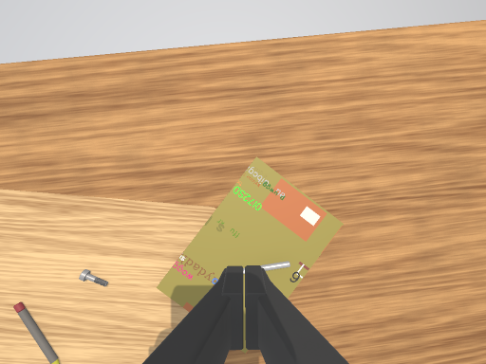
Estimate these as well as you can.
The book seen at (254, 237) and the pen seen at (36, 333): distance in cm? 25.2 cm
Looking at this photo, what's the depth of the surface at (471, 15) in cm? 115.3 cm
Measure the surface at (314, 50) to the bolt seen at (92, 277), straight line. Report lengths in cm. 34.7 cm
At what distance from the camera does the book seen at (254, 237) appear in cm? 27.6 cm
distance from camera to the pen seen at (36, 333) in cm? 27.3 cm
